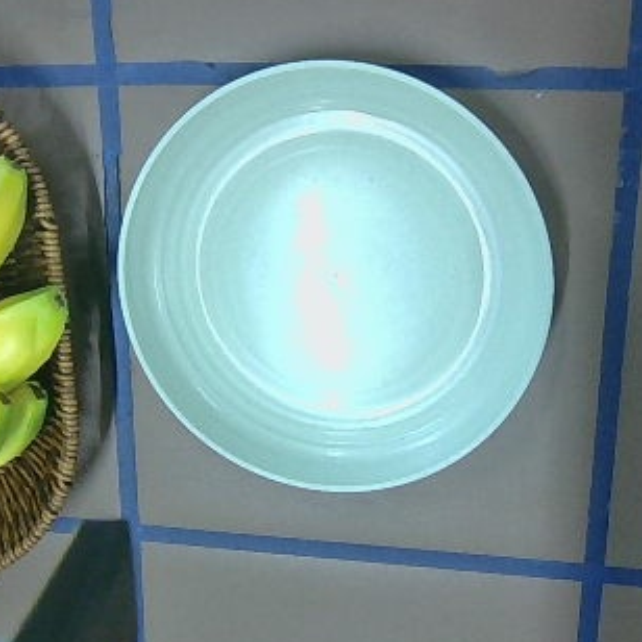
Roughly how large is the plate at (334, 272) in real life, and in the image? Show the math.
Physical size ≈ 19.7 cm
Edge pixels: (179, 120), (490, 431)
Size in pixels = sqrt((490 - 179)^2 + (431 - 120)^2) = 440 px
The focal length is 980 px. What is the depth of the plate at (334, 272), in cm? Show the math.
Depth = focal length * physical size / size in pixels = 980 * 19.7 / 440 = 43.9 cm
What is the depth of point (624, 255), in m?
0.436
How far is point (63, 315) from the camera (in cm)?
43.2
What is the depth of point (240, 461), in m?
0.463
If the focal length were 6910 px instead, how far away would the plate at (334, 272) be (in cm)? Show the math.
Depth = focal length * physical size / size in pixels = 6910 * 19.7 / 440 = 309.4 cm
